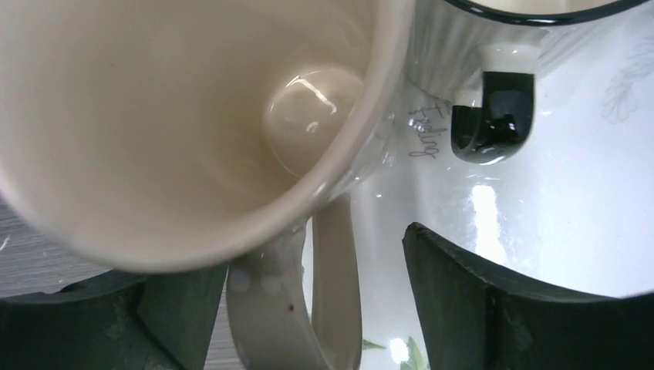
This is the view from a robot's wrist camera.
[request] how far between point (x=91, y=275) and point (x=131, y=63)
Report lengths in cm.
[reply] 20.2 cm
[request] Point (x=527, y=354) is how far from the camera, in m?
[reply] 0.062 m
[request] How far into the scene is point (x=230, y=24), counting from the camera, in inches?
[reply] 5.0 in
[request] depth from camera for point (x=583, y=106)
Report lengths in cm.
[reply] 16.3 cm
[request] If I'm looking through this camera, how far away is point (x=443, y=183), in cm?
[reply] 17.7 cm
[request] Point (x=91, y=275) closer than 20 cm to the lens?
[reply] No
